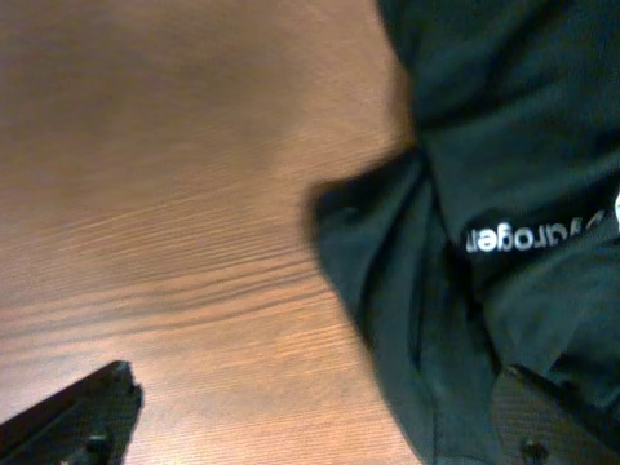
From the fingertips, the distance to the dark cloth at (490, 271) comes to 5.0 inches.
